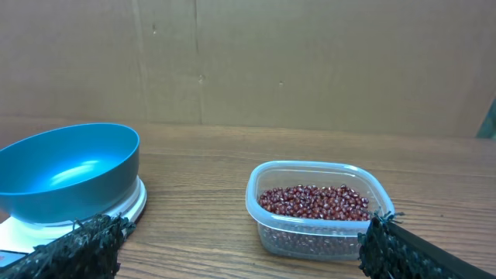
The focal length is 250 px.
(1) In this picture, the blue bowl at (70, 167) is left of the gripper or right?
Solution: left
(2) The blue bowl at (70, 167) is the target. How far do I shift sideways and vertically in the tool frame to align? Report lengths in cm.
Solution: left 26.4 cm and down 12.3 cm
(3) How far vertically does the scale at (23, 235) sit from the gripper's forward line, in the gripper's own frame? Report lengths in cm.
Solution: down 15.5 cm
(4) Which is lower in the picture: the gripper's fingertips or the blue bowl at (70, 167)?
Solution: the gripper's fingertips
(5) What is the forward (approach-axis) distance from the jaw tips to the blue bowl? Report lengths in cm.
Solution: 24.7 cm
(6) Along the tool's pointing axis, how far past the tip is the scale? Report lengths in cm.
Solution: 14.5 cm
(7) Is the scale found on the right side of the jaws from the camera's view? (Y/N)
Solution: N
